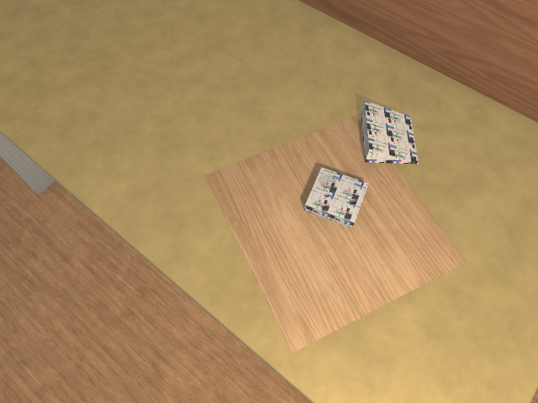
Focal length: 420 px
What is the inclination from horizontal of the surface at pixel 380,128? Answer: 23 degrees
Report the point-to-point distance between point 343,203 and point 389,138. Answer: 216 mm
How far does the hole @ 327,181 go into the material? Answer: 4 mm
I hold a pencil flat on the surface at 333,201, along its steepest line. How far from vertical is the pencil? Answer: 90 degrees
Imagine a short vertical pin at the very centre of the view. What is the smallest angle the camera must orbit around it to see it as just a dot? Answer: 29 degrees
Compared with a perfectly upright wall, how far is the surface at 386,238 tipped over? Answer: 90 degrees
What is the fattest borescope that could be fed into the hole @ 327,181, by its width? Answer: 37 mm
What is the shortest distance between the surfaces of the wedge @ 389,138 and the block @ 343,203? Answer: 74 mm
